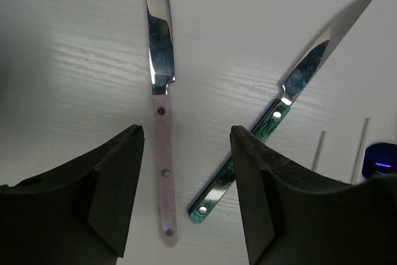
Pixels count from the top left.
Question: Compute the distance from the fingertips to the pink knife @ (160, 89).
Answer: 58 millimeters

